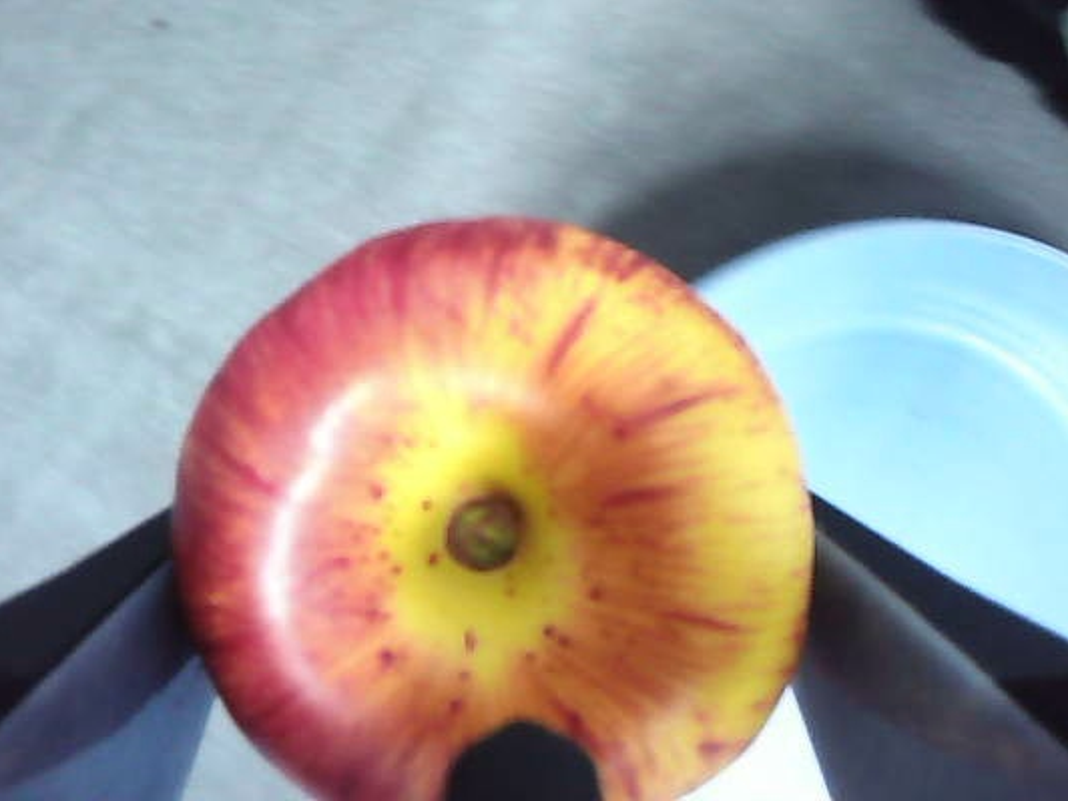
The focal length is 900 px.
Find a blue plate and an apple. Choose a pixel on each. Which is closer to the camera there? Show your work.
Blue plate: pixel (950, 360), depth ≈ 24.5 cm
Apple: pixel (490, 490), depth ≈ 9.0 cm
Comparison: 9.0 < 24.5
Closer: apple
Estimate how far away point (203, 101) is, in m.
0.22
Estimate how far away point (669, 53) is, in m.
0.23
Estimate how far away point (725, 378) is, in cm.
9.1
